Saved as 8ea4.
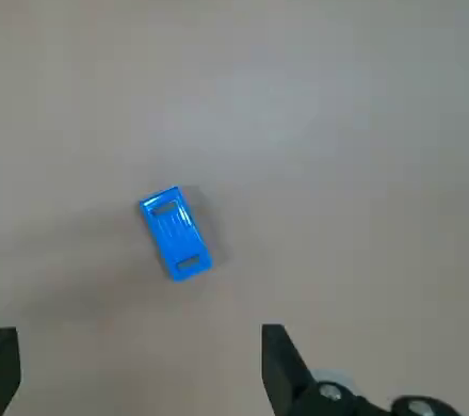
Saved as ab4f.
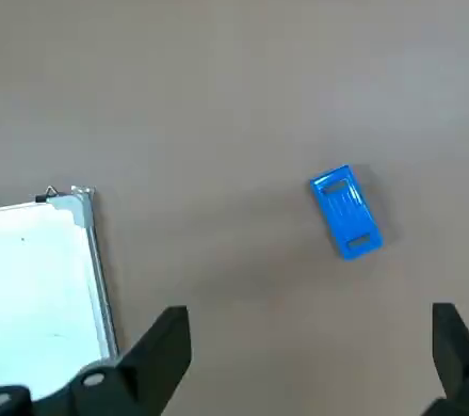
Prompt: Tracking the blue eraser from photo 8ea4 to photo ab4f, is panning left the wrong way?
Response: yes

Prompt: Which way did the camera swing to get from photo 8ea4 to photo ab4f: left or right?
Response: left

